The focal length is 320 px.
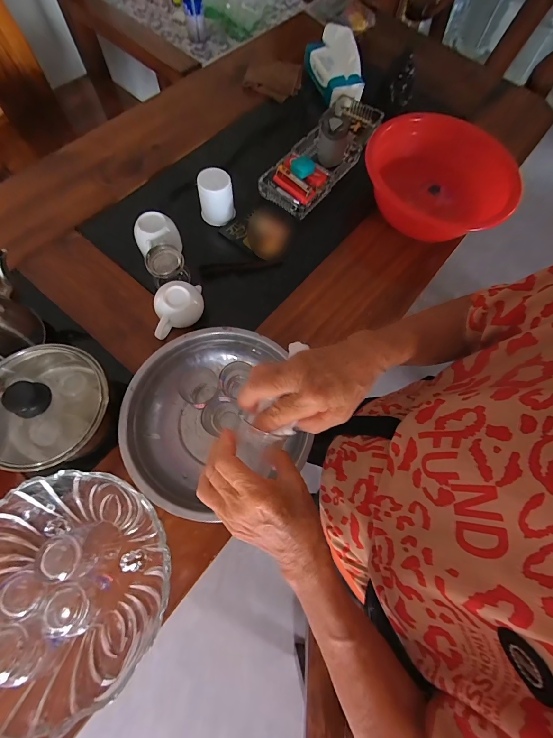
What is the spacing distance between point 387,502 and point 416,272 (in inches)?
19.45

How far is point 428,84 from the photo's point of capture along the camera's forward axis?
0.789 metres

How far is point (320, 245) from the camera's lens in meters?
0.660

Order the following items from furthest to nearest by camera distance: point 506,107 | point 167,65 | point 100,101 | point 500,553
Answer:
point 100,101
point 167,65
point 506,107
point 500,553

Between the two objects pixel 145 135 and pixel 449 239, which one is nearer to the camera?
pixel 449 239

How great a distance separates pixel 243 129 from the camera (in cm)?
70.4

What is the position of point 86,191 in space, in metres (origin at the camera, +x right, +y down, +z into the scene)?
(-0.382, -0.360, 0.648)

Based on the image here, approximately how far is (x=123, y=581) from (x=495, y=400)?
18.28 inches

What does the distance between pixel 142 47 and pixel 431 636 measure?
1420mm

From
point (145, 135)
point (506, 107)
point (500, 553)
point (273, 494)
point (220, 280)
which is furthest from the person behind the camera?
point (506, 107)

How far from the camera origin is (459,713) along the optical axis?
0.224 metres

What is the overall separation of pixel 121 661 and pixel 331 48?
46.36 inches

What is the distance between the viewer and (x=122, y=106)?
1.270 metres

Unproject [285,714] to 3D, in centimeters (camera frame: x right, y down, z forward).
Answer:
(2.8, 100.9, 94.4)

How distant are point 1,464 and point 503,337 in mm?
563

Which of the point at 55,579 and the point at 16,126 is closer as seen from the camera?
the point at 55,579

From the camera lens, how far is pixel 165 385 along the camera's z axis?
1.606 ft

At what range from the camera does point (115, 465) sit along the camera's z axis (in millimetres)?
478

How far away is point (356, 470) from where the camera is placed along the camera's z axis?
387mm

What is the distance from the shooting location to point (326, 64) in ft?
2.438

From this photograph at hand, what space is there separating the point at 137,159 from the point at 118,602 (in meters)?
0.789

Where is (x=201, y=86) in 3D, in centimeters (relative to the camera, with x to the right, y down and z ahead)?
(-17.7, -67.8, 75.1)

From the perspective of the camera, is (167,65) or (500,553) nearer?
(500,553)
